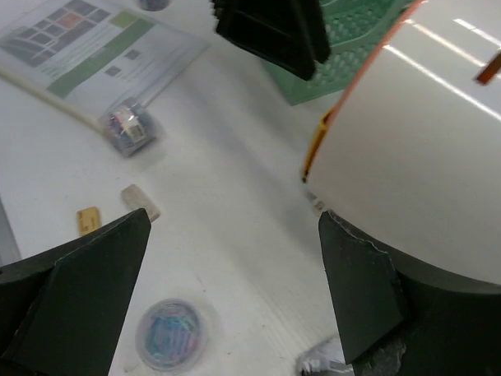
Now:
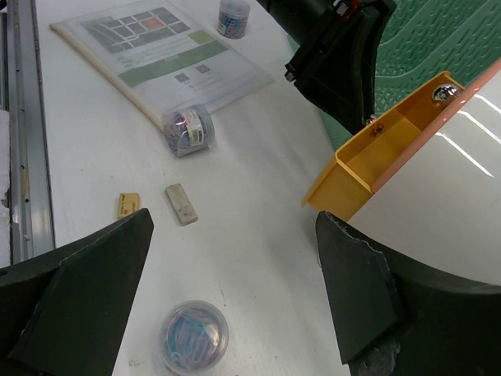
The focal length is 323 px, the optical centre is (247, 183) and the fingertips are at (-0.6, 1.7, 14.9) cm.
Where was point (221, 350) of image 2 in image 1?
[202, 339]
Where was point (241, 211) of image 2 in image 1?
[203, 194]
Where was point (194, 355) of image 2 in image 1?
[176, 349]
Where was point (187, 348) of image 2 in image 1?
[168, 345]
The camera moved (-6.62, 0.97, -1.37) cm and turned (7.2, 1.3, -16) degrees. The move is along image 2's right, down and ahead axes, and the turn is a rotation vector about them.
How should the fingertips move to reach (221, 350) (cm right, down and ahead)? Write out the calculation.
In image 1: (202, 339)
Lens distortion: small
With the camera's turn undone = (202, 339) rotated by (-7.2, -1.3, 16) degrees = (141, 371)
Shift in x = 141 - 221 = -80 px
Pixels from centre = 141 - 247 = -106 px
Depth = (focal length · move right - pixels from centre · move ahead) / shift = (323 · (-6.62) - (-106) · (-1.37)) / (-80) = (-2138.26 - 145.22) / (-80) = -2283.48 / (-80) = 28.5 cm
Right of the camera ≈ -2.3 cm
Down from the camera ≈ 14.9 cm
From the fingertips = (right, down, depth) - fingertips = (-2.3, 14.9, 28.5) - (-0.6, 1.7, 14.9) = (-1.7, 13.2, 13.6) cm
If I closed now, would that point be between the fingertips? no
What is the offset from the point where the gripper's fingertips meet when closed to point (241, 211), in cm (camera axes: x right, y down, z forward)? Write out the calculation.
In image 1: (203, 194)
Lens distortion: small
With the camera's turn undone = (203, 194) rotated by (-7.2, -1.3, 16) degrees = (188, 221)
Shift in x = 188 - 241 = -53 px
Pixels from centre = 188 - 247 = -59 px
Depth = (focal length · move right - pixels from centre · move ahead) / shift = (323 · (-6.62) - (-59) · (-1.37)) / (-53) = (-2138.26 - 80.83) / (-53) = -2219.09 / (-53) = 41.9 cm
Right of the camera = (x - centre x) · depth / focal length = (241 - 247) · 41.9 / 323 = -0.8 cm
Down from the camera = (y - centre y) · depth / focal length = (211 - 183) · 41.9 / 323 = 3.6 cm
From the fingertips = (right, down, depth) - fingertips = (-0.8, 3.6, 41.9) - (-0.6, 1.7, 14.9) = (-0.2, 1.9, 27.0) cm
If I closed now, would that point be between the fingertips? no
